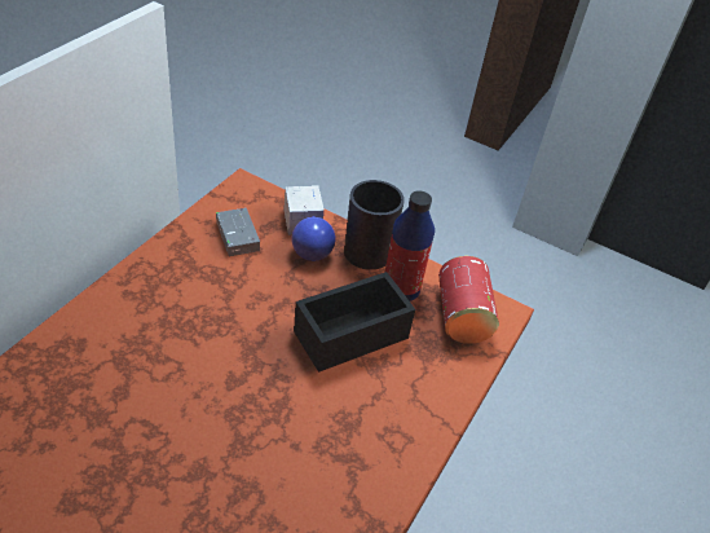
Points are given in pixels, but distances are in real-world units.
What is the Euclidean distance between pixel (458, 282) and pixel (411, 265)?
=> 7 cm
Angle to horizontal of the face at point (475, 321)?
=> 90 degrees
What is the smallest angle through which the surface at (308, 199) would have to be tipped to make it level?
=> 0 degrees
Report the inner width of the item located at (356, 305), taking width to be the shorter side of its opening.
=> 6 cm
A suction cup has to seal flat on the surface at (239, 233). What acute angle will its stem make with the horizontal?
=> 90 degrees
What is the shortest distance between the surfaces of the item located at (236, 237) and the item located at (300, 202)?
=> 5 cm
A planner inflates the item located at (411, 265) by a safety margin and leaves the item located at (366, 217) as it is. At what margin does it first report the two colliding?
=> 2 cm
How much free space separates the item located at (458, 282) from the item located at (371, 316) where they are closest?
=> 5 cm
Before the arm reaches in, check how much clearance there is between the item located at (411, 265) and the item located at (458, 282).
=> 2 cm
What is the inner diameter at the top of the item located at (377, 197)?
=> 7 cm
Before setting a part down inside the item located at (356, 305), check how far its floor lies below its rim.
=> 5 cm
